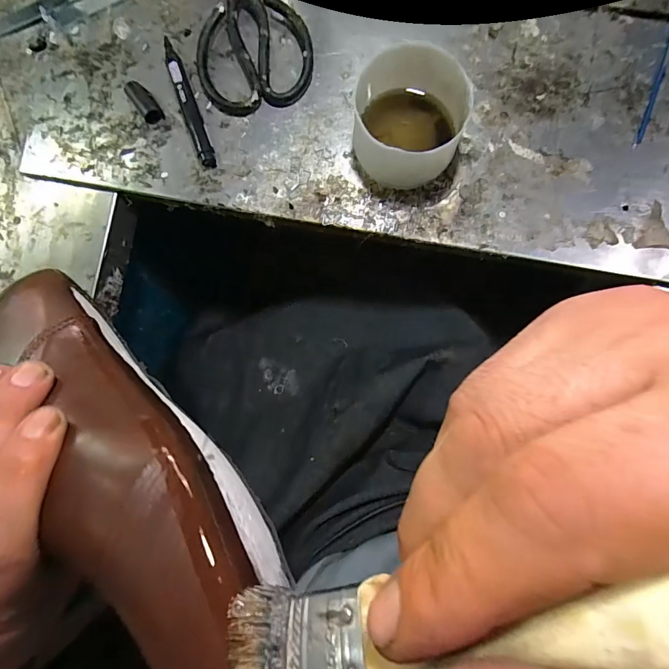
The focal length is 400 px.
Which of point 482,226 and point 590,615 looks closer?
point 590,615

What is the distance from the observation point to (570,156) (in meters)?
0.361

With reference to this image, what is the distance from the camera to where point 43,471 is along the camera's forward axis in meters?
0.142

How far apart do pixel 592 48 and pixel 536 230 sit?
0.176 m

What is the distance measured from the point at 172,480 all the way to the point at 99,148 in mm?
371

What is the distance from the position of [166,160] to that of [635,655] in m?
0.434

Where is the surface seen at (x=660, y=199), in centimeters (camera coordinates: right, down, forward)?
(29.3, -12.1, 35.8)

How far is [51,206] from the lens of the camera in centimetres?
38.4

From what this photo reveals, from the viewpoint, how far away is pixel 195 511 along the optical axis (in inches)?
5.48

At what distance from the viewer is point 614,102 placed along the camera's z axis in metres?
0.361

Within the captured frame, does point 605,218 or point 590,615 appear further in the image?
point 605,218

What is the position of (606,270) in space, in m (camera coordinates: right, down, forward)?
(0.241, -0.056, 0.353)

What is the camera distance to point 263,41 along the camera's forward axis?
36.6 cm

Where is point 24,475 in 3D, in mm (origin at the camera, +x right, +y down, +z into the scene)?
(-107, 49, 138)

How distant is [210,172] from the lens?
37.3cm

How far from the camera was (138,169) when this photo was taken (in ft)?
1.240

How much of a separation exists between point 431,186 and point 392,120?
0.068m

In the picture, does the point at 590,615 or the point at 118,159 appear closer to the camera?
the point at 590,615

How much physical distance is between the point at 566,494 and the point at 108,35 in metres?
0.520

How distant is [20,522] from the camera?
13.5 centimetres

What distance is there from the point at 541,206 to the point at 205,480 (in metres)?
0.359
